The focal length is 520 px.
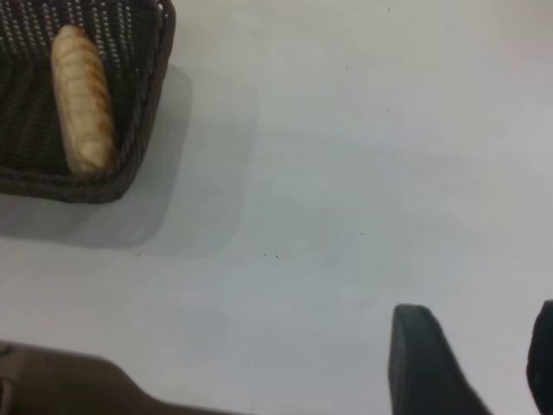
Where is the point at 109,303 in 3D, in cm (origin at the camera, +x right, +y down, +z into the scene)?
(-12.9, 7.3, 41.9)

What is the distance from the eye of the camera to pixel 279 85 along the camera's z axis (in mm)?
526

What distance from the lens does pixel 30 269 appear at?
42.9cm

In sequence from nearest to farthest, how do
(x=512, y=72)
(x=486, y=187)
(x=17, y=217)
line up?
(x=17, y=217)
(x=486, y=187)
(x=512, y=72)

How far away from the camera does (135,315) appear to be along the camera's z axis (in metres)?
0.416

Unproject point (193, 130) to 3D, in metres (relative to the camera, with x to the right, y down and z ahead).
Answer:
(-0.074, -0.076, 0.497)

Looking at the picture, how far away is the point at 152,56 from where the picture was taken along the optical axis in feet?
1.343

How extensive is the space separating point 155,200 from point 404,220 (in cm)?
22.1

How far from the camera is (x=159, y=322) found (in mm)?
414

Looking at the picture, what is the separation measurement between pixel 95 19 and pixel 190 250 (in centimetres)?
21.7

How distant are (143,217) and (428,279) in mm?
248

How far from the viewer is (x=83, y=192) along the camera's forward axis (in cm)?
35.7

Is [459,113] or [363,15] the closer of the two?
[459,113]

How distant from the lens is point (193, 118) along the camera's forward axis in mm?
503

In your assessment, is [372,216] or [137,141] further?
[372,216]

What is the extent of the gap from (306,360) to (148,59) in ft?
0.864

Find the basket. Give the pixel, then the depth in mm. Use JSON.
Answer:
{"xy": [137, 130], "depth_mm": 381}

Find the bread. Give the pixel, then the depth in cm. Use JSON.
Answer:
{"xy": [81, 99], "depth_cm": 40.9}

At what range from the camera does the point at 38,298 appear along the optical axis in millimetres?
418
